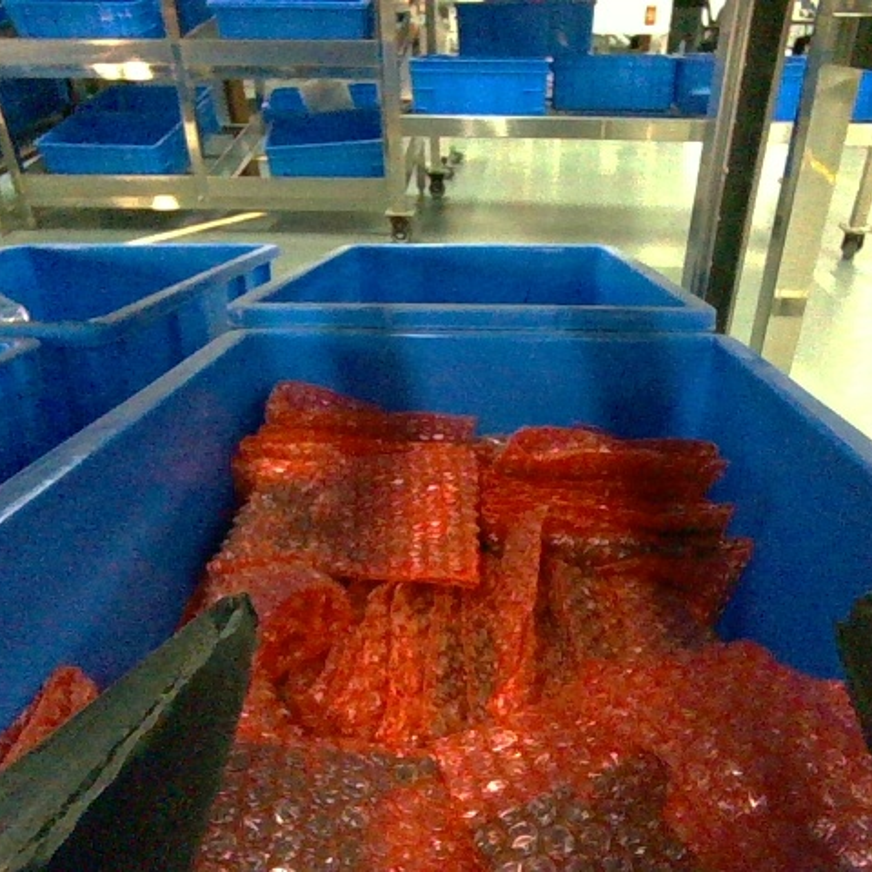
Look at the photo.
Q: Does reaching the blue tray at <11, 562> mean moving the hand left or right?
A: Left
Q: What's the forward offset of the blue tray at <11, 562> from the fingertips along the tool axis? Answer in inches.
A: Approximately 4.5 in
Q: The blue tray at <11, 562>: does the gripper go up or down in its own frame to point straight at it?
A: Down
